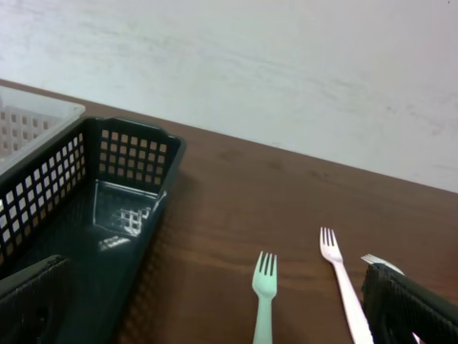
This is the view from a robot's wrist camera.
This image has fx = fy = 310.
1. Would a small pan to the right move the basket at (72, 204) closer to the edge of the picture?
Yes
2. If the camera wanted to lean toward the basket at (72, 204), which way would it lean, right or left?
Left
